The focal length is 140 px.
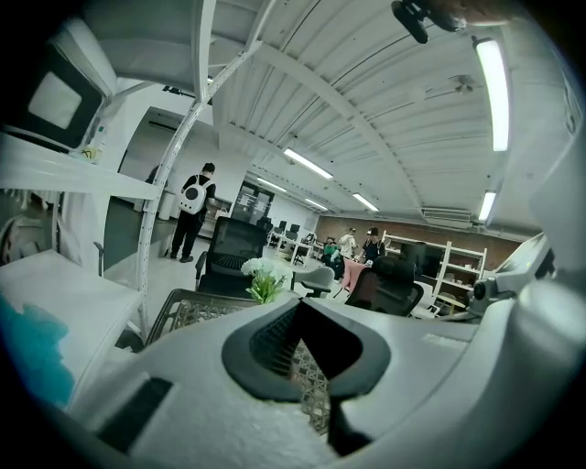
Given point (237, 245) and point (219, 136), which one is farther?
point (219, 136)

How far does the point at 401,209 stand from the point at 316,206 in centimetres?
282.1

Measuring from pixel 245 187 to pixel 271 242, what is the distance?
2.33 m

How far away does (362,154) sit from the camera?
233.6 cm

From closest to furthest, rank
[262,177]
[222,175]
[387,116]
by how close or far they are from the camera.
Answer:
[387,116], [222,175], [262,177]

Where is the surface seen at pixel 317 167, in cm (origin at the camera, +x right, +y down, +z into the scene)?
(43.1, -132.4, 264.7)

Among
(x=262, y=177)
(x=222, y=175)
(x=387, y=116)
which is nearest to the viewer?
(x=387, y=116)

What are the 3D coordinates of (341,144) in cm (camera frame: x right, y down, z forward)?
(86.7, -166.2, 228.6)

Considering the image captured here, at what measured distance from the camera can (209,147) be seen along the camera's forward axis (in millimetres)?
3201

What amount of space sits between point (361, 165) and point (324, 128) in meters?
1.17

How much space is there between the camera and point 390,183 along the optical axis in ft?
9.26

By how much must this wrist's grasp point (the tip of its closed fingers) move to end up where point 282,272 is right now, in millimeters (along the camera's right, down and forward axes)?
(-47, 62, 273)

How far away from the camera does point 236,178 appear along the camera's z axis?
3867 mm

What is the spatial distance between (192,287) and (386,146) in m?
3.50

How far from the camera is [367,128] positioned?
157.7 cm

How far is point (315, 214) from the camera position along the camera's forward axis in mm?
4864

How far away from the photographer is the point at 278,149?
3.05m

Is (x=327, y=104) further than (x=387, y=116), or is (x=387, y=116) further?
(x=327, y=104)

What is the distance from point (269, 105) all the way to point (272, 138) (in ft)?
3.17

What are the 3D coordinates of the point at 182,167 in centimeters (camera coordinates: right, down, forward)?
(-305.9, -175.2, 290.4)

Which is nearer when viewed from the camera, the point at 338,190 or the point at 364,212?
the point at 338,190

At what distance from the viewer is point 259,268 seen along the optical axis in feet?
1.21

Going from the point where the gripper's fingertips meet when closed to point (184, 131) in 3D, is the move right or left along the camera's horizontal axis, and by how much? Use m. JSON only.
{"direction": "left", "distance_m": 0.434}

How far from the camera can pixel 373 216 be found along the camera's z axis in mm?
4694

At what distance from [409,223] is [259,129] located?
508.3cm

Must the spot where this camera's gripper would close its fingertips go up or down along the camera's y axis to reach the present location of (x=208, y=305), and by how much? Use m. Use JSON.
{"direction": "down", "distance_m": 0.241}

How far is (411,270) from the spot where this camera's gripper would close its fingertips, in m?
1.04
